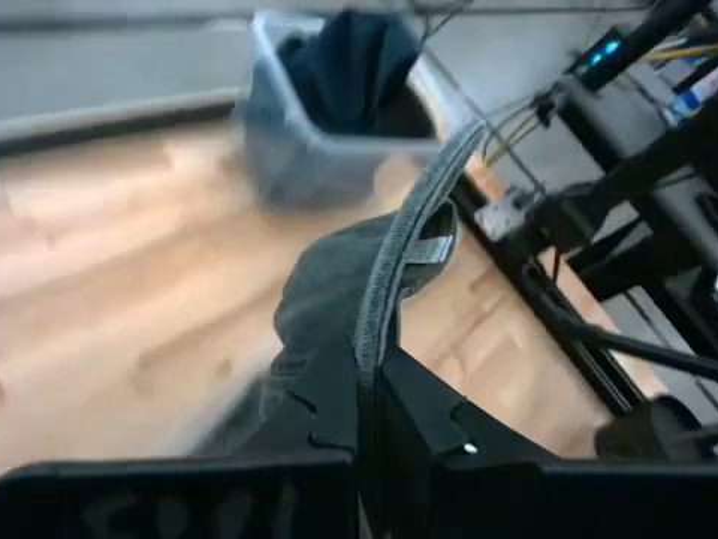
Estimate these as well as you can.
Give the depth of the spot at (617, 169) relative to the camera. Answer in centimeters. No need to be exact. 64 centimeters.
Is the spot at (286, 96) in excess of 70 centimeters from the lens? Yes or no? No.
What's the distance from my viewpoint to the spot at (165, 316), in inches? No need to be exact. 18 inches.
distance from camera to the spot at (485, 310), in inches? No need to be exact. 29 inches.
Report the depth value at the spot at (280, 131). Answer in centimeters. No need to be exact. 52 centimeters.
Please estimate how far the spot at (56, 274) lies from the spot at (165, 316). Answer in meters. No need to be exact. 0.10 meters.
